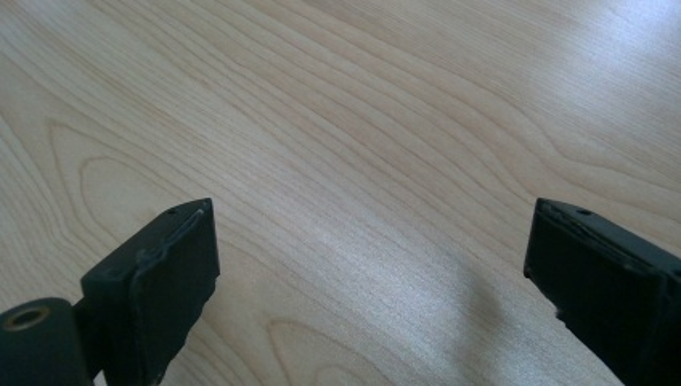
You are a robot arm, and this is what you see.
depth of the spot at 317,322:
11.0 cm
straight-line distance the spot at 564,219 to the spot at 289,44:
14.4 cm
the spot at 564,219 camera depth:
7.7 cm
